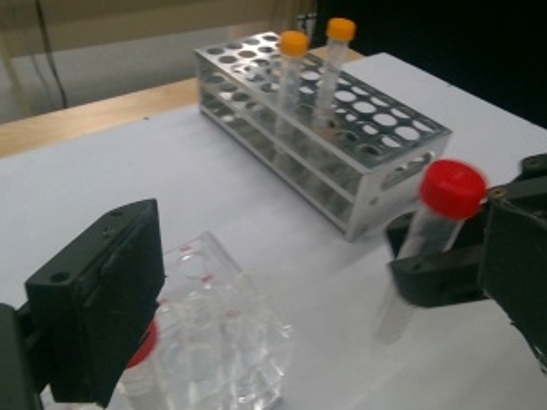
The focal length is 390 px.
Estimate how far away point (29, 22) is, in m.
1.235
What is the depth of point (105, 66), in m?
2.043
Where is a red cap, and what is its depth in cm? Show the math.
Position in the image: (451, 189)
Endpoints: (427, 176), (478, 202)
Apparent size = √((478 − 427)² + (202 − 176)²) = 57 px
True size ≈ 1.8 cm
Distance from the camera = focal length × true size ÷ apparent size = 390 × 1.8 ÷ 57 = 12.3 cm
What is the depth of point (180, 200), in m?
0.341
